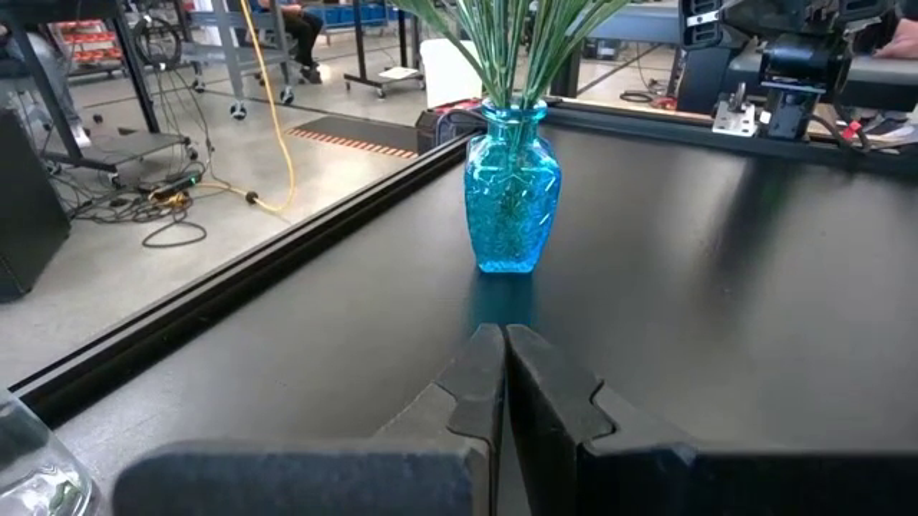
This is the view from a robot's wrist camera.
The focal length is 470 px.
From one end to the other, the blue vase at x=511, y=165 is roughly 124 mm.
